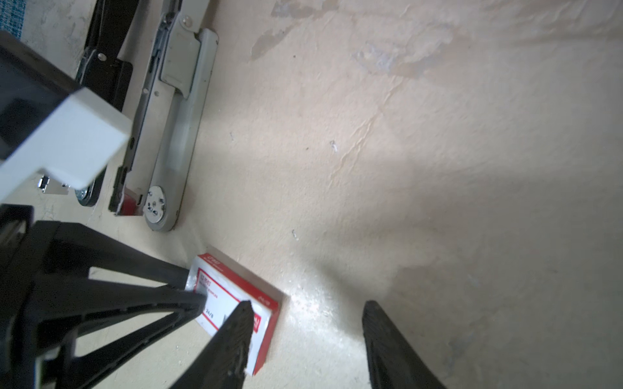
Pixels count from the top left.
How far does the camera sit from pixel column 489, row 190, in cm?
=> 9.2 cm
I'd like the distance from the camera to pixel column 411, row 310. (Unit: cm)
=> 10.2 cm
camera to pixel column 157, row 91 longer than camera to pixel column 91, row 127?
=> yes
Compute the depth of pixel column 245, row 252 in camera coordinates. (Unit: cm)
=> 14.7 cm
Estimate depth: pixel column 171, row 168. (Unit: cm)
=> 17.3 cm
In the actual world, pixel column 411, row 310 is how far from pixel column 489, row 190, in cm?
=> 6.0 cm
